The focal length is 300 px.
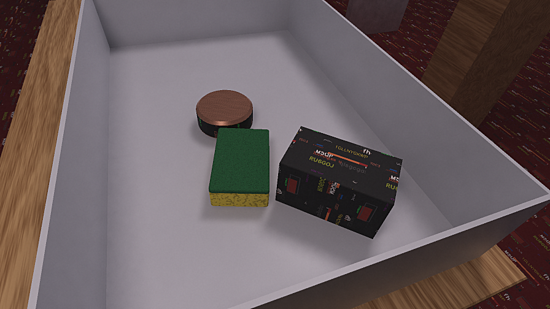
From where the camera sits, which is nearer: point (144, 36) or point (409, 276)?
point (409, 276)

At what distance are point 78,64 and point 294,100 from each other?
318 mm

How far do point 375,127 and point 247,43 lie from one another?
0.35m

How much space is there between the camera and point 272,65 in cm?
60.0

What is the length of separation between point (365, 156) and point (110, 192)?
31.2 cm

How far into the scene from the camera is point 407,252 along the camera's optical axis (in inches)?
8.57

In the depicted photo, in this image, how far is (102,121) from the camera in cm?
42.0

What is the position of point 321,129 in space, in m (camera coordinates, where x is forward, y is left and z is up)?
(0.477, -0.074, 0.040)

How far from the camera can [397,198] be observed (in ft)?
1.29

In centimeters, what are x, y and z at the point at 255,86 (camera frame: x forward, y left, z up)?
(54.7, 3.5, 12.4)

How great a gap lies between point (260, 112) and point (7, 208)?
35.1cm

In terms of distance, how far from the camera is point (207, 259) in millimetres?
321

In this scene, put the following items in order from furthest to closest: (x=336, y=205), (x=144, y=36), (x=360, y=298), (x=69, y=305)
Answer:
(x=144, y=36) > (x=336, y=205) > (x=360, y=298) > (x=69, y=305)

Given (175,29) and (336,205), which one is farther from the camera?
(175,29)

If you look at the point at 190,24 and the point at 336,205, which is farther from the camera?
the point at 190,24

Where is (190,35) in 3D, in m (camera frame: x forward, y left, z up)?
(0.647, 0.183, 0.258)

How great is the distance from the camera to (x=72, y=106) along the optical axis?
0.31 m

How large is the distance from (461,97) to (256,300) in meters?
1.58

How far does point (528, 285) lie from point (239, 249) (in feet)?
4.32

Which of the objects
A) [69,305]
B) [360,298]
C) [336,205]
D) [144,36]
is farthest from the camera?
[144,36]

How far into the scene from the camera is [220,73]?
57.0cm

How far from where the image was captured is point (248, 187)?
1.142ft

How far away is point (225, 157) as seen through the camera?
0.38 meters
